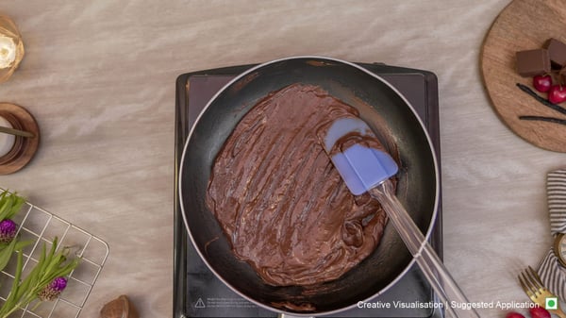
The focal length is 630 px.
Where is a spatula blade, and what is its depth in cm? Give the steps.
Pixel: (357, 156)
Edge pixels: (331, 124), (380, 183)
Apparent span = sqrt((380 - 331)**2 + (183 - 124)**2) = 77 px
Physical span ~ 7.9 cm
Distance from the camera = focal length * physical span / apparent span = 630 * 7.9 / 77 = 64.6 cm
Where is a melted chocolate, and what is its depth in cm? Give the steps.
Pixel: (291, 192)
Edge pixels: (265, 97), (318, 282)
Apparent span = sqrt((318 - 265)**2 + (282 - 97)**2) = 192 px
Physical span ~ 20.7 cm
Distance from the camera = focal length * physical span / apparent span = 630 * 20.7 / 192 = 67.9 cm
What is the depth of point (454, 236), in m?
0.731
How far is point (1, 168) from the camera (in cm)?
73.6
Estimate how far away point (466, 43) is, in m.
0.753
